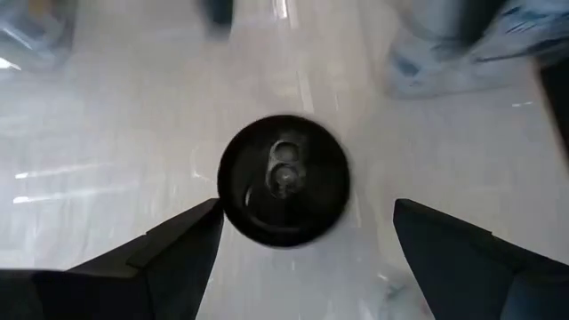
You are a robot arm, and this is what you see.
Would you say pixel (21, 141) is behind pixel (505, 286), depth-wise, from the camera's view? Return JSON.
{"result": true}
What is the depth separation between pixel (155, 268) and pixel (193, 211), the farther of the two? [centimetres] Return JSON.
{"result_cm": 3.0}
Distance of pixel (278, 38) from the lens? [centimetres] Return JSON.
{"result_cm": 30.8}
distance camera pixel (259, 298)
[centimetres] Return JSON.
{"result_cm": 25.4}
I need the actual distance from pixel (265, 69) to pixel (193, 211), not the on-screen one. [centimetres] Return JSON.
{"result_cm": 23.9}
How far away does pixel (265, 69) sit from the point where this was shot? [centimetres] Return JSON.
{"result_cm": 30.1}
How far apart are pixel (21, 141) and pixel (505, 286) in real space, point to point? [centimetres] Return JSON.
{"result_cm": 41.8}
